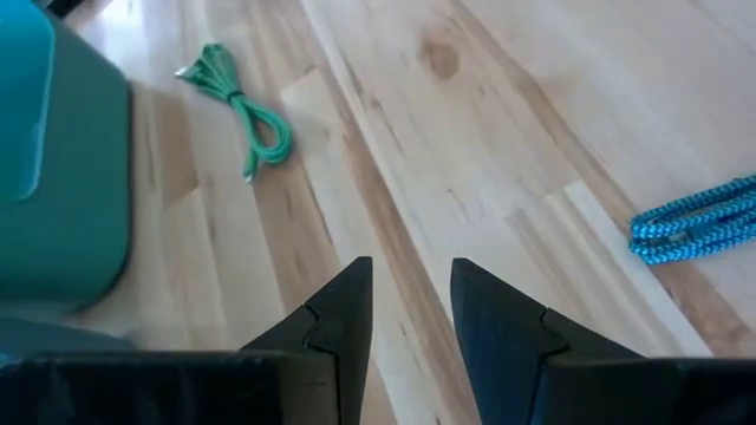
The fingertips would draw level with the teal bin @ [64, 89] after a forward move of 0.211 m.
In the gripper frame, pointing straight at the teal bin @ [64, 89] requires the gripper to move up.
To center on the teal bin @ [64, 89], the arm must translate left.
